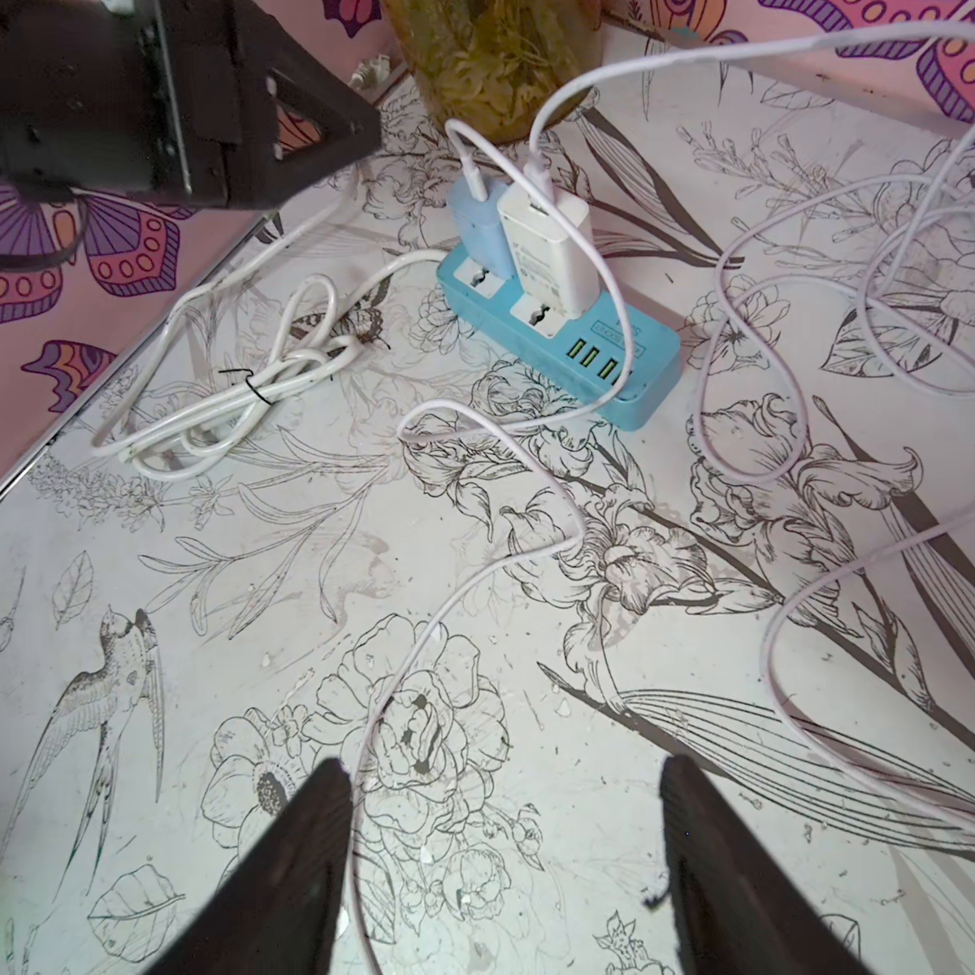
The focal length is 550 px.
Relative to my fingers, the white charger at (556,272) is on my right.
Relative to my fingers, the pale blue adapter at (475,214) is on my left.
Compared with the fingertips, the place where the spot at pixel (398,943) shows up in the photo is lower.
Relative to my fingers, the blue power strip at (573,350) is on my right.
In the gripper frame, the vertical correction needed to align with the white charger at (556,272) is 5.1 cm up.
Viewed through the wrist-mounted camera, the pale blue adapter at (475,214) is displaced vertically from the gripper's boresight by 7.4 cm up.
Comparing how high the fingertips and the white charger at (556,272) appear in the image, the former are lower.
